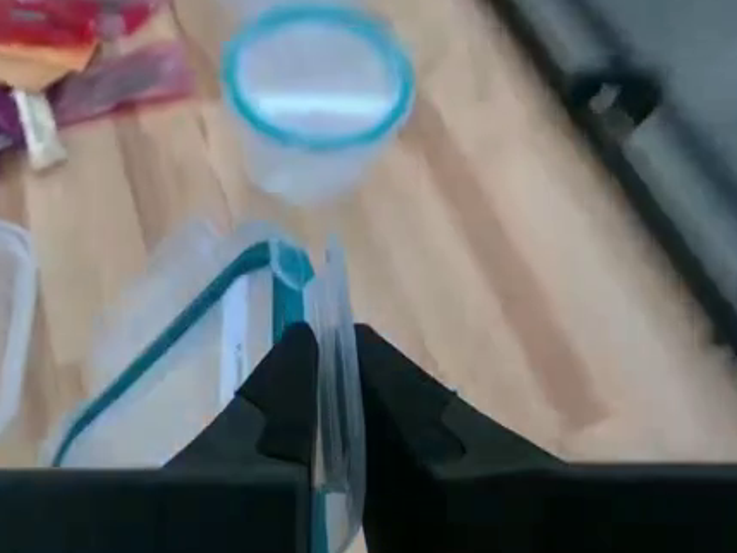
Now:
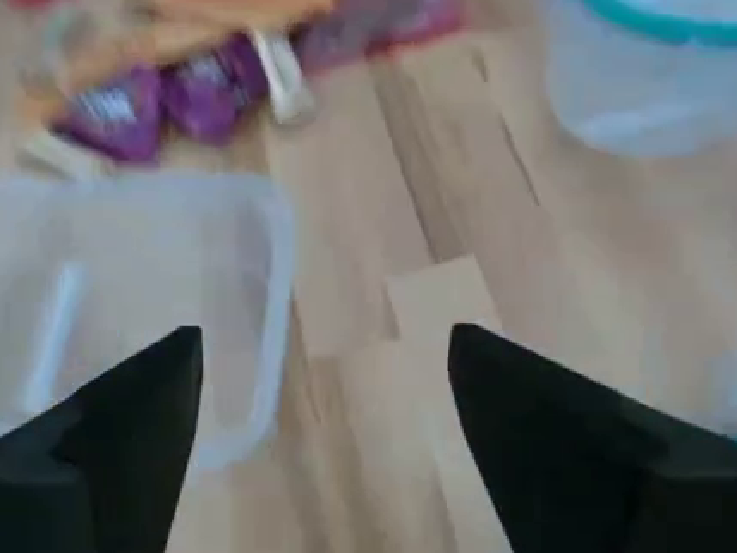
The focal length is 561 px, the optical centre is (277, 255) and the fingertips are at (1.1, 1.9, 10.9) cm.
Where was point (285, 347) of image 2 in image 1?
[27, 356]
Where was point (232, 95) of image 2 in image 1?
out of view
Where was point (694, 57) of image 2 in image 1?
[300, 154]
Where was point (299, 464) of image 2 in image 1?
[46, 435]
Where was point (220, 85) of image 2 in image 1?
out of view
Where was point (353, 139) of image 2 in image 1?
[98, 184]
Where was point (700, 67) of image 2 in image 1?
[308, 159]
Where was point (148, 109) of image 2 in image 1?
out of view
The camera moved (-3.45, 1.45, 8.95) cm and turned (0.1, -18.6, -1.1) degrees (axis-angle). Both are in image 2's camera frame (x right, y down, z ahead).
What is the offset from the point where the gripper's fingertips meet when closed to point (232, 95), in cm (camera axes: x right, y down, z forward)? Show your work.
Same point in image 1: out of view, so can't triangulate
Depth by eye: about 32.2 cm
Right of the camera = (x - centre x) * depth / focal length = (232 - 277) * 32.2 / 561 = -2.6 cm
Down from the camera = (y - centre y) * depth / focal length = (95 - 255) * 32.2 / 561 = -9.2 cm
From the fingertips = (right, down, depth) - fingertips = (-2.6, -9.2, 32.2) - (1.1, 1.9, 10.9) = (-3.7, -11.1, 21.3) cm
Between the fingers? no
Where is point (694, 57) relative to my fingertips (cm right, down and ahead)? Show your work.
Same point in image 1: (300, 154)
Lens distortion: small
Corrected for the turn = (300, 154) rotated by (-0.1, 18.6, 1.1) degrees = (494, 150)
Disparity in x = 494 - 694 = -200 px
Pixels from centre = 494 - 277 = 217 px
Depth = (focal length * move right - pixels from centre * move ahead) / disparity = (561 * (-3.45) - 217 * 8.95) / (-200) = (-1935.45 - 1942.15) / (-200) = -3877.6 / (-200) = 19.4 cm
Right of the camera: about 14.7 cm
Down from the camera: about -6.9 cm
From the fingertips = (right, down, depth) - fingertips = (14.7, -6.9, 19.4) - (1.1, 1.9, 10.9) = (13.6, -8.8, 8.5) cm
Between the fingers? no
